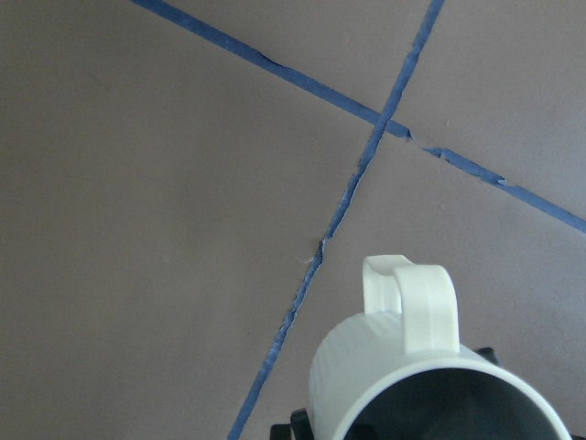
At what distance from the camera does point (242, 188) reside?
1.094 ft

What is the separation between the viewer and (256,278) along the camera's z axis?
350 millimetres

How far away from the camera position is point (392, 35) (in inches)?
13.02

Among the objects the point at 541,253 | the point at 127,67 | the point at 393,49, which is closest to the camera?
the point at 127,67

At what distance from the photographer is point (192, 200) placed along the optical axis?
32.9 centimetres

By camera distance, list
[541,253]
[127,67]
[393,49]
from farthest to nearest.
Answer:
[541,253], [393,49], [127,67]

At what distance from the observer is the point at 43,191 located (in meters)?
0.310

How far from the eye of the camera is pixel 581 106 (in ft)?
1.218

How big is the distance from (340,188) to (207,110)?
0.120 metres

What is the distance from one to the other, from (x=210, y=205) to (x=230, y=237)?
1.18 inches

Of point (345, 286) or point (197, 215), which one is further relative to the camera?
point (345, 286)

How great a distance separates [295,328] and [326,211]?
0.342 ft

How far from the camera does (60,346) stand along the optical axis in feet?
1.092

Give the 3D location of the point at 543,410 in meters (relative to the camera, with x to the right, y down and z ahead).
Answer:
(0.093, 0.070, 0.158)

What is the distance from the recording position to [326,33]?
1.056 ft

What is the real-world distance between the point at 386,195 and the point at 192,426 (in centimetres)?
25.7

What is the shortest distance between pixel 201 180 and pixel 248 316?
0.119m

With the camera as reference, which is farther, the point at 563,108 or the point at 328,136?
the point at 563,108

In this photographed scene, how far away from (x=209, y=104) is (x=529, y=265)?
1.043ft

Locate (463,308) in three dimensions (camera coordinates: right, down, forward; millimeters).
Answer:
(156, 79, 390)

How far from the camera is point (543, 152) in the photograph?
373 mm

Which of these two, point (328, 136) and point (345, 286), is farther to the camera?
point (345, 286)

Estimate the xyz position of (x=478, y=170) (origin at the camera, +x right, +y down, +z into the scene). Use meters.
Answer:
(0.159, -0.044, 0.366)
